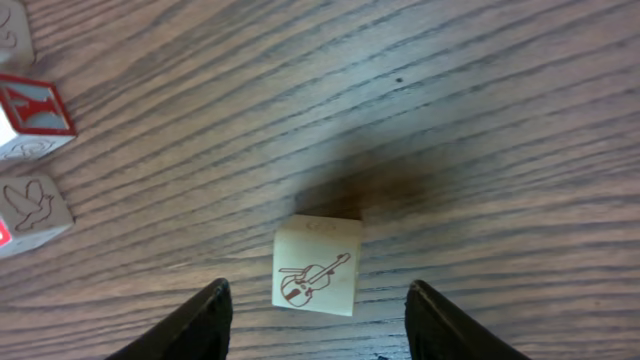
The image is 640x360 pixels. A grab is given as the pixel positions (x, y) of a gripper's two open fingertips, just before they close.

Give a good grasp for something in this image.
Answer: [[263, 245], [388, 257]]

